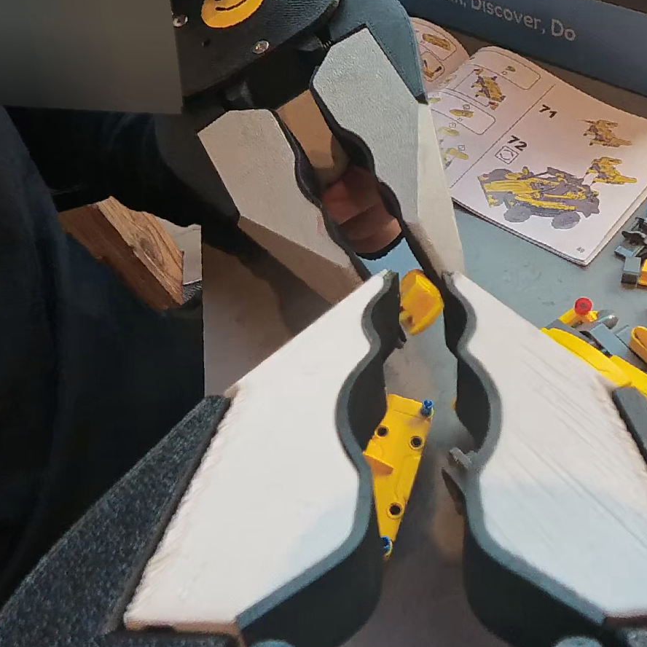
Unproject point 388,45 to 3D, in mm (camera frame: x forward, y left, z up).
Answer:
(187, -23, 88)

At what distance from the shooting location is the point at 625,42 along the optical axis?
35.0 centimetres

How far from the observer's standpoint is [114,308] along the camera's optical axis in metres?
0.369

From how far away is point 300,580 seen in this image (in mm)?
68

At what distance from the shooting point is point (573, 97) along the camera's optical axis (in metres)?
0.376

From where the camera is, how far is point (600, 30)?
1.177 ft

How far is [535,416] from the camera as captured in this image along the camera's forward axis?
0.283 feet

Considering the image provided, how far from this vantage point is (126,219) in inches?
47.43

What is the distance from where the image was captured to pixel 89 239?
115.9cm

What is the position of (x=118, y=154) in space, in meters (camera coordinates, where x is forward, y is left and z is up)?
(0.404, 0.122, 0.106)

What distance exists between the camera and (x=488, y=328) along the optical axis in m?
0.109

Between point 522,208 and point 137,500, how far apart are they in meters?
0.310

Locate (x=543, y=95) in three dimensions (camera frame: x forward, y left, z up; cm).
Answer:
(38.0, -15.2, 15.5)
